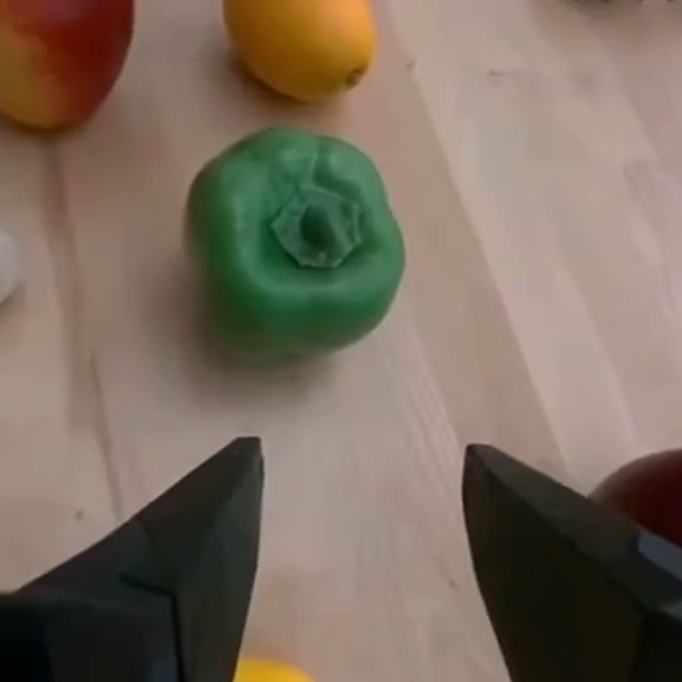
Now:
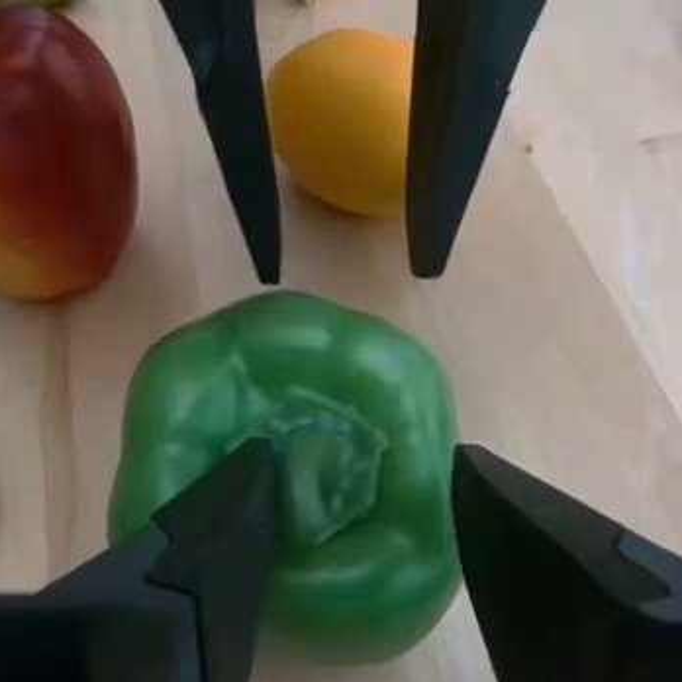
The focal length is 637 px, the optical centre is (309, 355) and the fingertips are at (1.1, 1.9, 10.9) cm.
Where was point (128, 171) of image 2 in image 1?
[128, 36]
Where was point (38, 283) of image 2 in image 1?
[52, 115]
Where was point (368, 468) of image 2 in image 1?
[352, 224]
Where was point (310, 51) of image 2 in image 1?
out of view
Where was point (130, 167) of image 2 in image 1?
[130, 33]
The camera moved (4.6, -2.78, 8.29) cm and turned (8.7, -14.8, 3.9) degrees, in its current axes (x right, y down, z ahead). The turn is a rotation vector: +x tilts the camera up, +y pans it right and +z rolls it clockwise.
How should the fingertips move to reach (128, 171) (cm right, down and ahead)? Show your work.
In image 1: (128, 36)
Lens distortion: small
Corrected for the turn = (128, 36) rotated by (-8.7, 14.8, -3.9) degrees = (287, 166)
Disparity in x = 287 - 128 = 159 px
Pixels from centre = 287 - 309 = -22 px
Depth = (focal length * move right - pixels from centre * move ahead) / disparity = (637 * 4.6 - (-22) * 8.29) / 159 = (2930.2 - (-182.38)) / 159 = 3112.58 / 159 = 19.6 cm
Right of the camera = (x - centre x) * depth / focal length = (128 - 309) * 19.6 / 637 = -5.6 cm
Down from the camera = (y - centre y) * depth / focal length = (171 - 355) * 19.6 / 637 = -5.7 cm
Offset = (right, down, depth) - fingertips = (-5.6, -5.7, 19.6) - (1.1, 1.9, 10.9) = (-6.7, -7.6, 8.7) cm
Between the fingers? no
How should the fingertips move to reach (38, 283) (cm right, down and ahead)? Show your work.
In image 1: (52, 115)
Lens distortion: small
Corrected for the turn = (52, 115) rotated by (-8.7, 14.8, -3.9) degrees = (225, 243)
Disparity in x = 225 - 38 = 187 px
Pixels from centre = 225 - 309 = -84 px
Depth = (focal length * move right - pixels from centre * move ahead) / disparity = (637 * 4.6 - (-84) * 8.29) / 187 = (2930.2 - (-696.36)) / 187 = 3626.56 / 187 = 19.4 cm
Right of the camera = (x - centre x) * depth / focal length = (38 - 309) * 19.4 / 637 = -8.3 cm
Down from the camera = (y - centre y) * depth / focal length = (283 - 355) * 19.4 / 637 = -2.2 cm
Offset = (right, down, depth) - fingertips = (-8.3, -2.2, 19.4) - (1.1, 1.9, 10.9) = (-9.4, -4.1, 8.5) cm
Between the fingers? no
